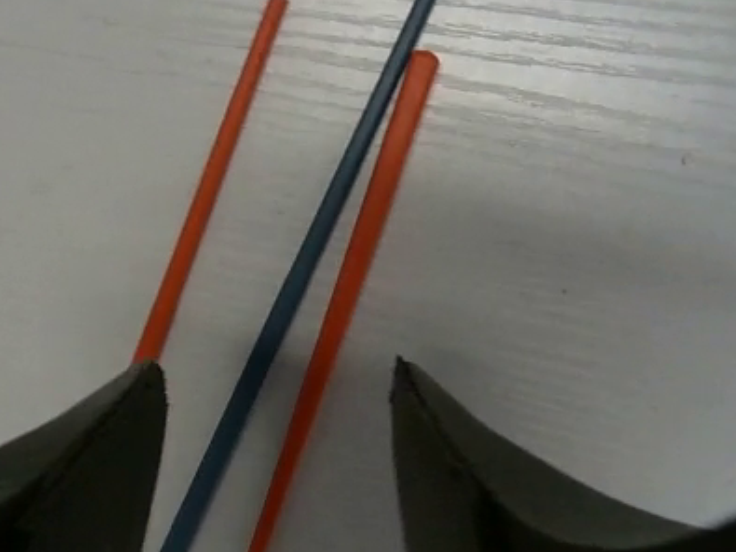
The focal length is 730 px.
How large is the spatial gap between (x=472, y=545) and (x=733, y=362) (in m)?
0.134

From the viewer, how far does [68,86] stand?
0.191 meters

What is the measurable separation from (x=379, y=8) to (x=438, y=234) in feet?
0.186

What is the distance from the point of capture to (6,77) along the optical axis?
0.192m

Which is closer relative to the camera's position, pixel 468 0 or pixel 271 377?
pixel 468 0

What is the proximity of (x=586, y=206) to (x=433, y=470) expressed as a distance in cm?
10.5

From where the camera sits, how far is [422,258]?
18.8 cm

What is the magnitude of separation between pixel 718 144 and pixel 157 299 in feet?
0.474

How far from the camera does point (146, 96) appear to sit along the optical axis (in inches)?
7.43

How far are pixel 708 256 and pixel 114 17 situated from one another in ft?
0.523

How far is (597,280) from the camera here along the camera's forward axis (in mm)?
184

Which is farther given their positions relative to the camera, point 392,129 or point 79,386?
point 79,386

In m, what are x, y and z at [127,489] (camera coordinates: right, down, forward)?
(-0.038, 0.033, 0.110)

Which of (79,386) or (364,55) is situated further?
(79,386)

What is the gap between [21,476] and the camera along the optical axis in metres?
0.082

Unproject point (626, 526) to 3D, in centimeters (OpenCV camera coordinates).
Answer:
(2.5, 2.4, 7.2)

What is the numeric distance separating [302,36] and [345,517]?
0.129 metres

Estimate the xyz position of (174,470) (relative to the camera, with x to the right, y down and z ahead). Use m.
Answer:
(-0.056, 0.056, 0.206)

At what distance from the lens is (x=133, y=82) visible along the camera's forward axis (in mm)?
189

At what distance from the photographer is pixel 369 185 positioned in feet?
0.607

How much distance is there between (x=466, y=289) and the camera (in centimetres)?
18.8
